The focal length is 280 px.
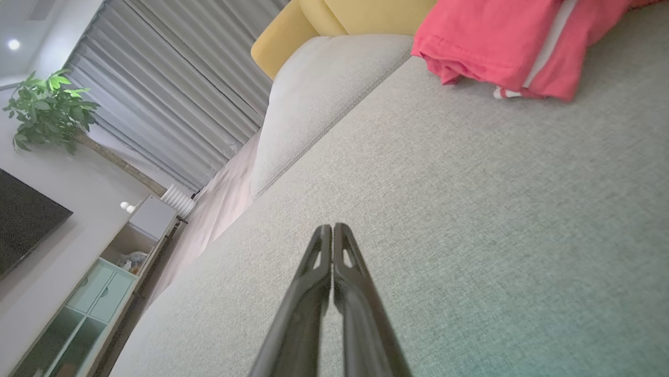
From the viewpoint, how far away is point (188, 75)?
3383mm

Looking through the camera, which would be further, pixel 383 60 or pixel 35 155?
pixel 35 155

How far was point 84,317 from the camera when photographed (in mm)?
1663

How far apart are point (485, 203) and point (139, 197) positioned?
3.75 m

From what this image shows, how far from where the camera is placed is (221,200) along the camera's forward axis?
2.53 metres

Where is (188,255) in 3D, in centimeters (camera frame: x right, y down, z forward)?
(-115.1, 52.4, 212.4)

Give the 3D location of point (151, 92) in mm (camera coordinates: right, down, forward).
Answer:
(-2230, -1166, 3395)

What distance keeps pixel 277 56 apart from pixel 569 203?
2.86m

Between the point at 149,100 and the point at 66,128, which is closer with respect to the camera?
the point at 66,128

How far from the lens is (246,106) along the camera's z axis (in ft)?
11.95

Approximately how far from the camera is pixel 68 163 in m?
2.71

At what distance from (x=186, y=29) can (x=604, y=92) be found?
3925 mm

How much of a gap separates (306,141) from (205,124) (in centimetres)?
349.5

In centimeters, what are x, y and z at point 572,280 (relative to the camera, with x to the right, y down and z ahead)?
(10.3, 4.0, 11.7)

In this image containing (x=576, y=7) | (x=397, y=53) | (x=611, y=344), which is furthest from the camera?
(x=397, y=53)

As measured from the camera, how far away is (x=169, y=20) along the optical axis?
3.12 meters

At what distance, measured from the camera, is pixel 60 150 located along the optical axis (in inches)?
107.77

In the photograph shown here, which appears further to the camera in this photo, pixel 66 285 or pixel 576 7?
pixel 66 285

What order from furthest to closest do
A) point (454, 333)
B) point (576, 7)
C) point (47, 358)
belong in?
point (47, 358)
point (576, 7)
point (454, 333)

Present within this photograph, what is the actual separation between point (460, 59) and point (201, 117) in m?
3.93

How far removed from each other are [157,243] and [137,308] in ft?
1.99

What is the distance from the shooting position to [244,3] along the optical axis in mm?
3171

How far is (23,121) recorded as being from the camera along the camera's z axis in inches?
97.92
